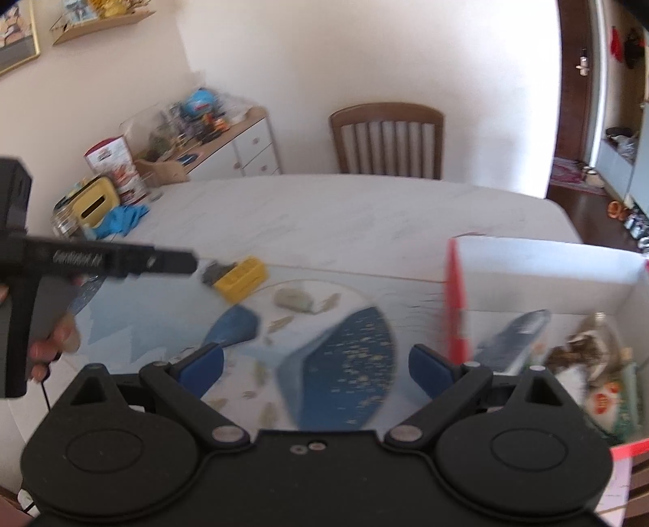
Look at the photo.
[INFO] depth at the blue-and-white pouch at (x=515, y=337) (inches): 9.5
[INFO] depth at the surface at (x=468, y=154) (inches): 43.5
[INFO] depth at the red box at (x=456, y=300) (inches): 9.5
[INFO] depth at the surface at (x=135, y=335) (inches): 16.2
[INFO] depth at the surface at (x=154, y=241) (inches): 24.0
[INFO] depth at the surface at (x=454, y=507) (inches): 1.4
